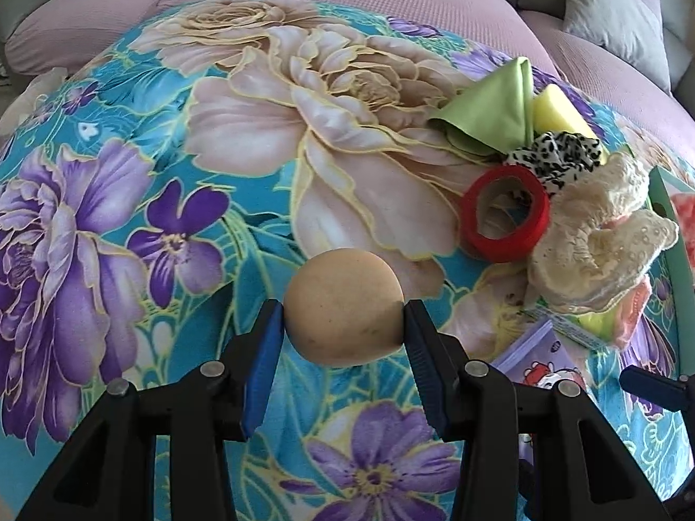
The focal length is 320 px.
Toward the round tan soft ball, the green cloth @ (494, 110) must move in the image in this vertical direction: down.
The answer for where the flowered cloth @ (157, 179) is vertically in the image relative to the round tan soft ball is up.
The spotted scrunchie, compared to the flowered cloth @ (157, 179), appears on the right side in the image.
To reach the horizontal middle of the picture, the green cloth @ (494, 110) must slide left.
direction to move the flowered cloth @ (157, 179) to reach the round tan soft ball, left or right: right
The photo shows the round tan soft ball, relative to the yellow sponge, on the left.
